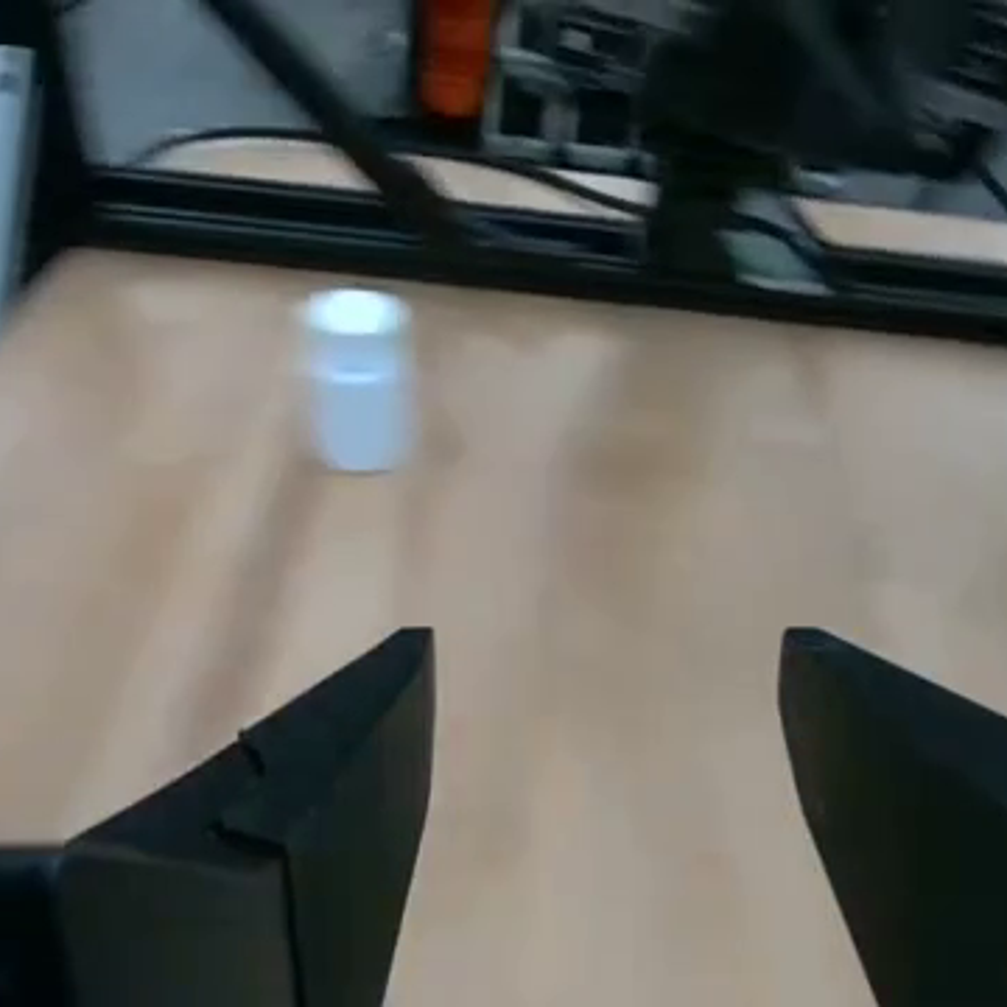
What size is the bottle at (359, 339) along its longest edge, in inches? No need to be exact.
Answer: 3
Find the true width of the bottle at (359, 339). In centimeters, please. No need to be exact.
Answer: 4
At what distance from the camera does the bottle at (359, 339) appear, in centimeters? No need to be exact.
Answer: 36
